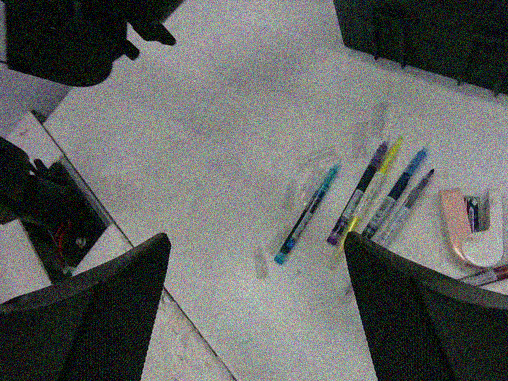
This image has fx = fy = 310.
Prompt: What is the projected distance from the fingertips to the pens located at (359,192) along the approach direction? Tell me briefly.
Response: About 112 mm along the axis.

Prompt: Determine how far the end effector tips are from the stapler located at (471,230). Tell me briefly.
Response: About 183 mm from the stapler located at (471,230).

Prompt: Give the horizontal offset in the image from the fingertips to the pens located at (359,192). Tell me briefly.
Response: 96 mm to the right.

